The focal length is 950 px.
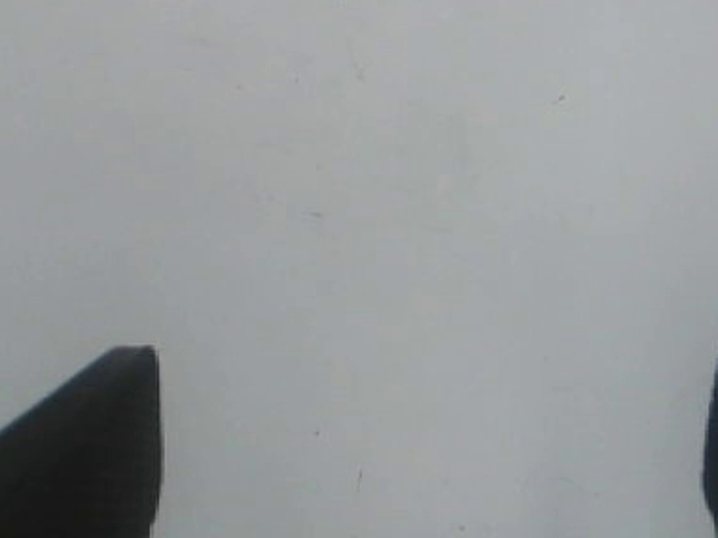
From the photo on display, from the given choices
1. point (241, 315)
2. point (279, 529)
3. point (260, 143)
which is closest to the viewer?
point (279, 529)

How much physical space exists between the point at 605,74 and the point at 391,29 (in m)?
0.112

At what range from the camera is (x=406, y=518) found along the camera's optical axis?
37.3cm

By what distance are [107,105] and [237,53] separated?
6.7 centimetres

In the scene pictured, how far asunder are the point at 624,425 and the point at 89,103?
0.285 m

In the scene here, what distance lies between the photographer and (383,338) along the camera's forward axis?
1.326 ft

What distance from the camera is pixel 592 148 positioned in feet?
1.456

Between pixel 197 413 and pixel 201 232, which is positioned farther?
pixel 201 232

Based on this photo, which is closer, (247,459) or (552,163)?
(247,459)

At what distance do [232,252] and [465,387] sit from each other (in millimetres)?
118

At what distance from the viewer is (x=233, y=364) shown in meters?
0.402

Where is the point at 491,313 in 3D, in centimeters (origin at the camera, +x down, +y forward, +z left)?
(1.9, 40.8, -5.7)

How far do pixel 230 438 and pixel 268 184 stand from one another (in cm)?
11.6

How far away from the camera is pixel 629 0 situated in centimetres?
48.5

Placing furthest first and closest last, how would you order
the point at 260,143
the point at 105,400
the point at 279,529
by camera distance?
the point at 260,143, the point at 279,529, the point at 105,400

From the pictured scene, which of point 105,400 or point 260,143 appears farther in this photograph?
point 260,143

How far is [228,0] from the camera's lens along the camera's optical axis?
1.602 feet

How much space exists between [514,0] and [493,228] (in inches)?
5.46

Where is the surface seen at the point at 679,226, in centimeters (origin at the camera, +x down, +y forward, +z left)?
(-1.9, 42.5, -14.7)

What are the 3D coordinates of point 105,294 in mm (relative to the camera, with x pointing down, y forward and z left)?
(10, 417, 107)

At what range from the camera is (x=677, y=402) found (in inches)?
15.31

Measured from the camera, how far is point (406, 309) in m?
0.410

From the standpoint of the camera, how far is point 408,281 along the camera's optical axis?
1.363 feet
